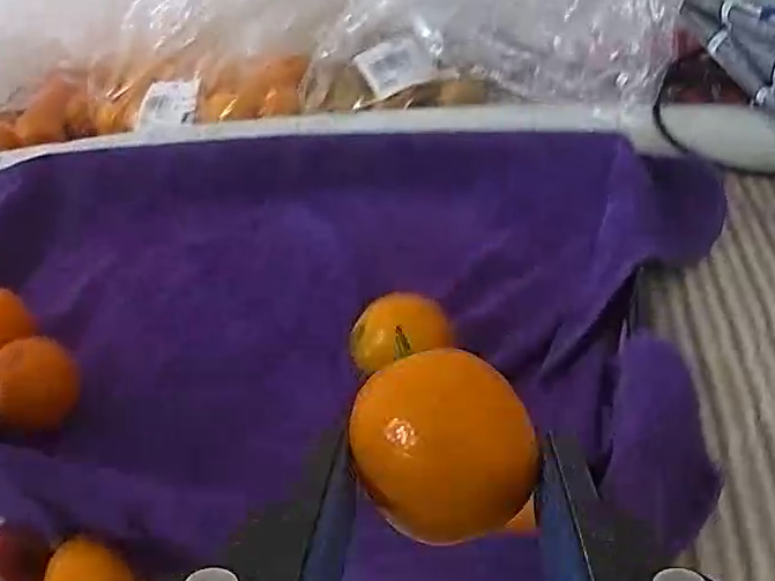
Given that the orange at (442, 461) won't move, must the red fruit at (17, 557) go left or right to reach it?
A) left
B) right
B
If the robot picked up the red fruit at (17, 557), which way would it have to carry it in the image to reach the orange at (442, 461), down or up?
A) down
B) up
B
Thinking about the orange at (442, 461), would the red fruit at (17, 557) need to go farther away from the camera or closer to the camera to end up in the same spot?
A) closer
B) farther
A
